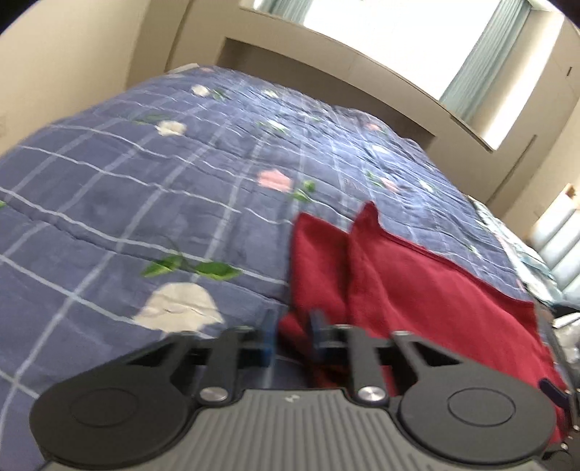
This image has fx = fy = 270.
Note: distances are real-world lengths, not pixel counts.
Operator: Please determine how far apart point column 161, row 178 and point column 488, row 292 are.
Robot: ~17.4in
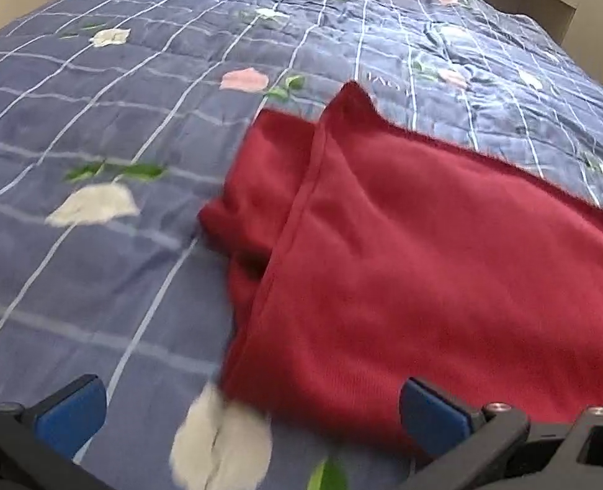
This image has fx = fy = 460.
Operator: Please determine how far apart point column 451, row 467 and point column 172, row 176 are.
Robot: ~9.9in
